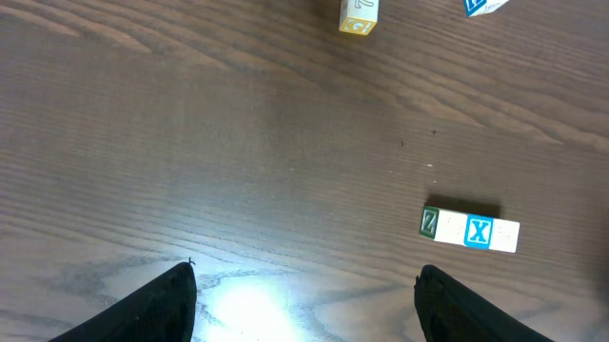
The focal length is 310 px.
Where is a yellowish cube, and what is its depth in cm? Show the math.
Location: (356, 13)
Opposite edges: (341, 17), (377, 17)
Apparent size = 377 - 341 = 36 px
Real size ≈ 3.3 cm
Depth = focal length * real size / apparent size = 310 * 3.3 / 36 = 28.4 cm
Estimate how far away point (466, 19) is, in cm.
33.1
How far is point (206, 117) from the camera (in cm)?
29.0
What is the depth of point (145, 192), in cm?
28.1
